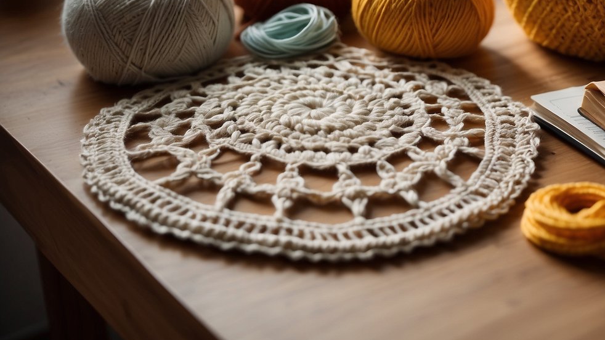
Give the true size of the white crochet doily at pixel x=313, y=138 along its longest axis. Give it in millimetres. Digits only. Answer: 287
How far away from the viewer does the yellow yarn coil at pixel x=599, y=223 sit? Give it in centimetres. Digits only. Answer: 60.1
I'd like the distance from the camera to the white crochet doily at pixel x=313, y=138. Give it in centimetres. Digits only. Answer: 70.0
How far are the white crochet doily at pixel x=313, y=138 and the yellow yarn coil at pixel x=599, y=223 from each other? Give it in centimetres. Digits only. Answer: 19.5
